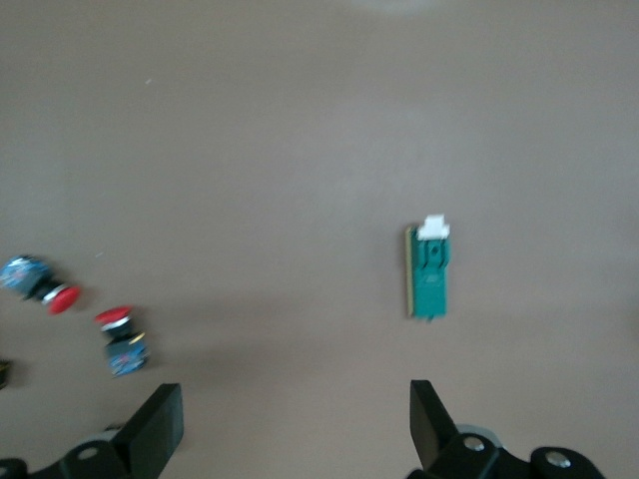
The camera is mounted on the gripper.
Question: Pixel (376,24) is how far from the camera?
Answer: 51.4 cm

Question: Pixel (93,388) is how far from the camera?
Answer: 48.9 cm

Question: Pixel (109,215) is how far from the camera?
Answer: 48.3 cm

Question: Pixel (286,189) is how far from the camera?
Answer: 50.9 cm

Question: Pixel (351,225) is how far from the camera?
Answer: 52.2 cm

